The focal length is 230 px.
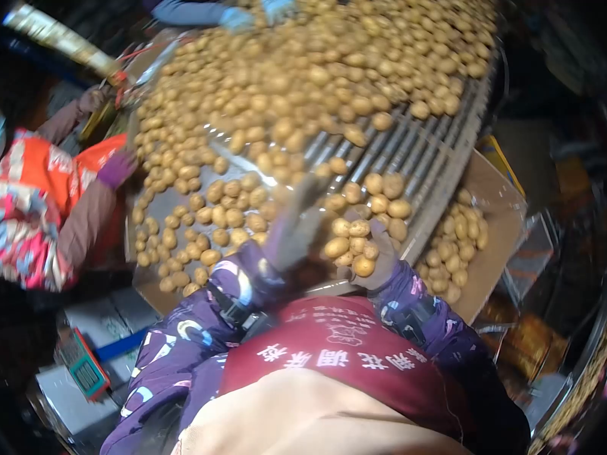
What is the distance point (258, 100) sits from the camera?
488 millimetres

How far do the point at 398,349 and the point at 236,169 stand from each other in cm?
51.8

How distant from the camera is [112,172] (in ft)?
1.459

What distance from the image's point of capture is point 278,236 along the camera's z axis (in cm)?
31.6

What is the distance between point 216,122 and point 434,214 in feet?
1.854

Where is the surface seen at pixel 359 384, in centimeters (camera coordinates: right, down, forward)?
(4.6, 12.4, 15.1)

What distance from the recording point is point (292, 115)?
477mm

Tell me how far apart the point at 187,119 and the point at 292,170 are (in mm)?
322

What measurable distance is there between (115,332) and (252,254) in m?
0.876

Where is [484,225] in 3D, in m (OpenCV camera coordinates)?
(0.555, -0.008, 0.558)

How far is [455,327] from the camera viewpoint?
0.962ft

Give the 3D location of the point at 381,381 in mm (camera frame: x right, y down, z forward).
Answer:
(66, 127, 155)

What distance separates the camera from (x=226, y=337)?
0.957 feet

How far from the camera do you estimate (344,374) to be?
0.521ft

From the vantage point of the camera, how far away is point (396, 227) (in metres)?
0.466

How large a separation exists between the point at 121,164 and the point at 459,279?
983 mm

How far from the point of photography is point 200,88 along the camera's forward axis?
0.527m
